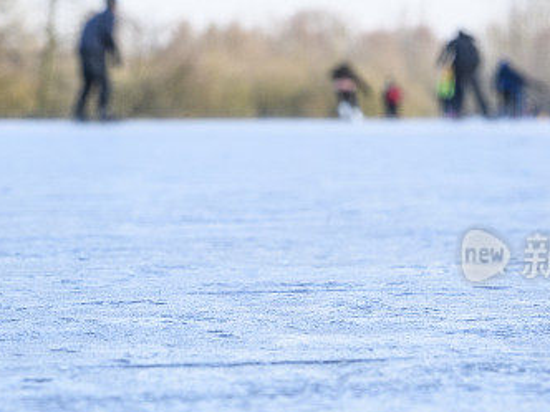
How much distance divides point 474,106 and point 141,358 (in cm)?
5639

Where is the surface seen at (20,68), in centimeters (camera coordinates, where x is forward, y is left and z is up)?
(5068, 785, 426)

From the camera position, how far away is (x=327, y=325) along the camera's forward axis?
3.96 metres

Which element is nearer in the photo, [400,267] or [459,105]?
[400,267]

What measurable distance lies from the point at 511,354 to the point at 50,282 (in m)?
1.78

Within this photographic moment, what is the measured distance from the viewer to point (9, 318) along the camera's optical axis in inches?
159

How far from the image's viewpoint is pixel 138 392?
3004mm

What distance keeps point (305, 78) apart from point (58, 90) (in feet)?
47.8

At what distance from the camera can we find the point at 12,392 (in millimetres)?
2993

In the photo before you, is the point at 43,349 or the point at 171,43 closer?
the point at 43,349

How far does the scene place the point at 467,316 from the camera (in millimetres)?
4156

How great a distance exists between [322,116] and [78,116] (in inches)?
1349

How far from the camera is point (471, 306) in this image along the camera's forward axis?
4358 mm

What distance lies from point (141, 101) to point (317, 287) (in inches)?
1956

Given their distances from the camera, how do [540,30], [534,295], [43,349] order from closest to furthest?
[43,349] → [534,295] → [540,30]

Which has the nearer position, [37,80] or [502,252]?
[502,252]

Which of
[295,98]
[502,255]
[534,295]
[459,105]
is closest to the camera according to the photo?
[534,295]

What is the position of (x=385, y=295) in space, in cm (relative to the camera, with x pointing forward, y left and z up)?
(459, -30, -25)

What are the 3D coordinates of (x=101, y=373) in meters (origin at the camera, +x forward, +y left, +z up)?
(3.23, 0.34, -0.33)

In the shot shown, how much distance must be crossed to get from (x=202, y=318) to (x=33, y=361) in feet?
2.49

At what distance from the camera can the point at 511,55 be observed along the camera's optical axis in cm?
7656

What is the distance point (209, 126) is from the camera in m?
29.4

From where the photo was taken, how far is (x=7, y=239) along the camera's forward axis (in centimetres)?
632
